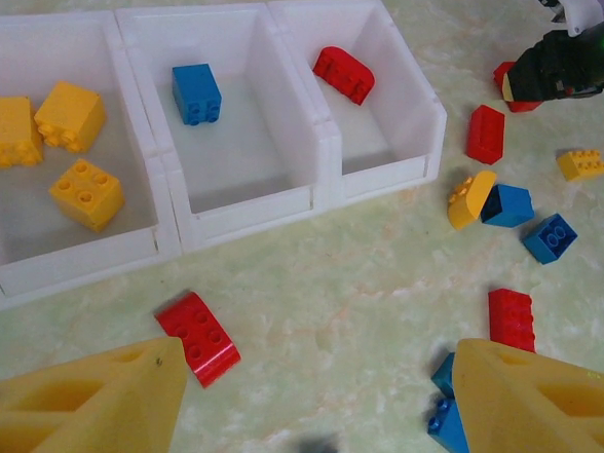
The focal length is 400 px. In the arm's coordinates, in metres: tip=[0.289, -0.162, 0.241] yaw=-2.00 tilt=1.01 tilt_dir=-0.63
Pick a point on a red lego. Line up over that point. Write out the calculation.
Red lego: pixel (210, 350)
Spot straight below the gripper: (225, 383)
Offset right in the picture ≈ -0.015 m
Offset up in the picture ≈ 0.020 m
Picture right, in the arm's axes = (cos(yaw), sin(yaw)) = (cos(-2.00), sin(-2.00)) = (-0.416, -0.909)
Picture up, in the arm's axes = (-sin(yaw), cos(yaw)) = (0.909, -0.416)
Move = offset right · picture right + offset up · picture up = -0.015 · (-0.416, -0.909) + 0.020 · (0.909, -0.416) = (0.024, 0.005) m
Target = tip + move = (0.289, -0.162) + (0.024, 0.005) = (0.313, -0.157) m
Length of the move = √(0.024² + 0.005²) = 0.025 m
Lined up before moving (within 0.02 m)? 0.025 ≥ 0.02, so no
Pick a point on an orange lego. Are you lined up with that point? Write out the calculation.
Orange lego: pixel (13, 144)
Spot straight below the gripper: (225, 383)
Offset right in the picture ≈ -0.168 m
Offset up in the picture ≈ 0.148 m
Picture right, in the arm's axes = (cos(yaw), sin(yaw)) = (cos(-2.00), sin(-2.00)) = (-0.416, -0.909)
Picture up, in the arm's axes = (-sin(yaw), cos(yaw)) = (0.909, -0.416)
Move = offset right · picture right + offset up · picture up = -0.168 · (-0.416, -0.909) + 0.148 · (0.909, -0.416) = (0.204, 0.091) m
Target = tip + move = (0.289, -0.162) + (0.204, 0.091) = (0.493, -0.071) m
Length of the move = √(0.204² + 0.091²) = 0.223 m
Lined up (within 0.02 m)? 0.223 ≥ 0.02, so no
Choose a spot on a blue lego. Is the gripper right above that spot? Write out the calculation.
Blue lego: pixel (196, 93)
Spot straight below the gripper: (225, 383)
Offset right in the picture ≈ -0.052 m
Offset up in the picture ≈ 0.220 m
Picture right, in the arm's axes = (cos(yaw), sin(yaw)) = (cos(-2.00), sin(-2.00)) = (-0.416, -0.909)
Picture up, in the arm's axes = (-sin(yaw), cos(yaw)) = (0.909, -0.416)
Move = offset right · picture right + offset up · picture up = -0.052 · (-0.416, -0.909) + 0.220 · (0.909, -0.416) = (0.222, -0.044) m
Target = tip + move = (0.289, -0.162) + (0.222, -0.044) = (0.511, -0.206) m
Length of the move = √(0.222² + (-0.044)²) = 0.226 m
Lined up (within 0.02 m)? 0.226 ≥ 0.02, so no
